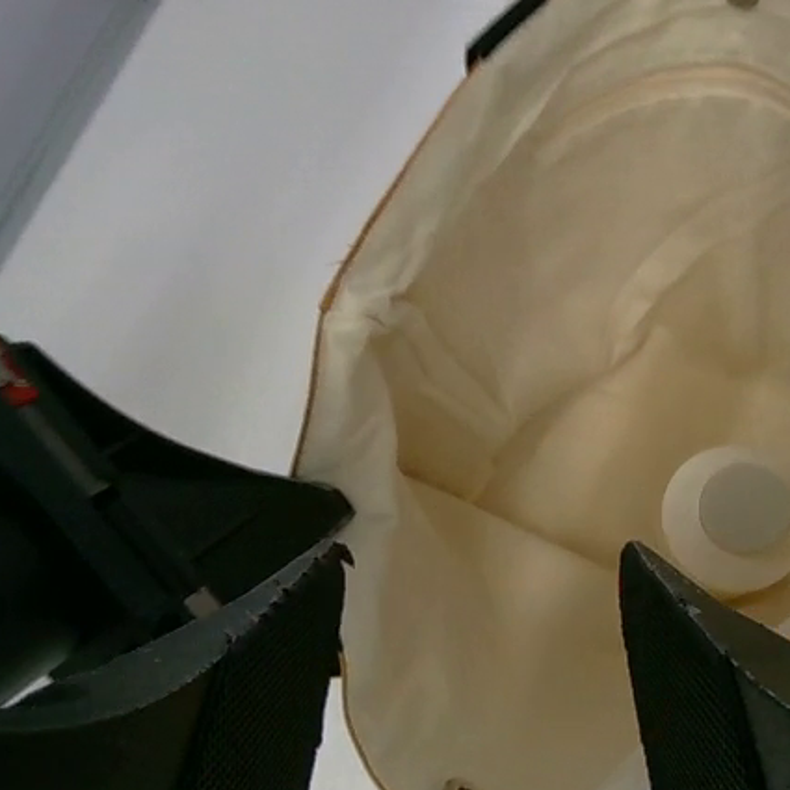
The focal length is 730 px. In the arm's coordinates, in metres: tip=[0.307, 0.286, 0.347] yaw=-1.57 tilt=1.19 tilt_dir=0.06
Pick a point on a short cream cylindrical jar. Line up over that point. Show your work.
Short cream cylindrical jar: at (738, 517)
Going straight down, the gripper lands at: (562, 645)
Offset right in the picture: about 0.087 m
Offset up in the picture: about 0.048 m
Picture right, in the arm's axes = (cos(yaw), sin(yaw)) = (cos(-1.57), sin(-1.57)) = (0.001, -1.000)
Picture up, in the arm's axes = (-sin(yaw), cos(yaw)) = (1.000, 0.001)
Move = offset right * picture right + offset up * picture up = 0.087 * (0.001, -1.000) + 0.048 * (1.000, 0.001) = (0.048, -0.087) m
Target = tip + move = (0.307, 0.286) + (0.048, -0.087) = (0.355, 0.199) m
Length of the move = sqrt(0.048^2 + (-0.087)^2) = 0.099 m
Lined up before moving (within 0.02 m)? 0.099 >= 0.02, so no
